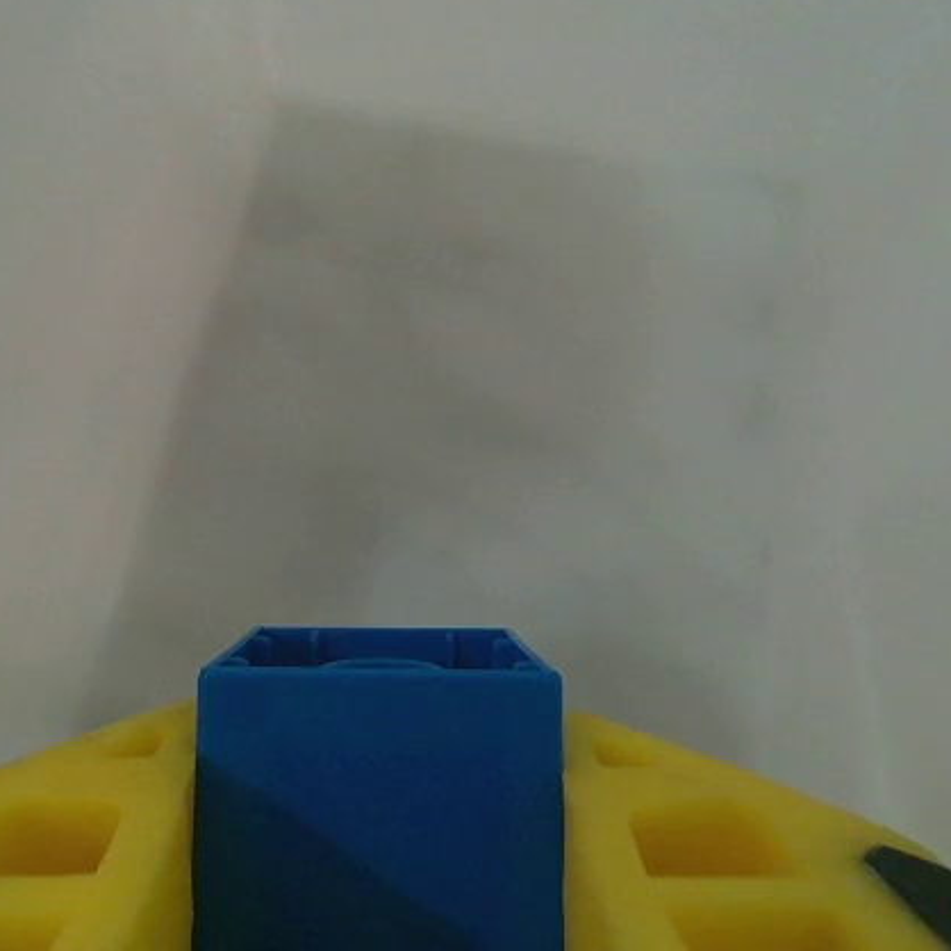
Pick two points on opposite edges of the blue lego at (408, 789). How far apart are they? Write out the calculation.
Physical size: about 3.0 cm
Edges: (196, 789), (560, 789)
Apparent size = 560 - 196 = 364 px
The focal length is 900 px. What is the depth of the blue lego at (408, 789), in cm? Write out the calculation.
Distance = focal length * physical size / apparent size = 900 * 3.0 / 364 = 7.4 cm
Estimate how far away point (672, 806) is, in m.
0.070
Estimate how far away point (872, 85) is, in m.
0.172
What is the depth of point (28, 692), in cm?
13.7
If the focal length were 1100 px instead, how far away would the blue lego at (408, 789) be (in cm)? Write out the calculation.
Distance = focal length * physical size / apparent size = 1100 * 3.0 / 364 = 9.1 cm
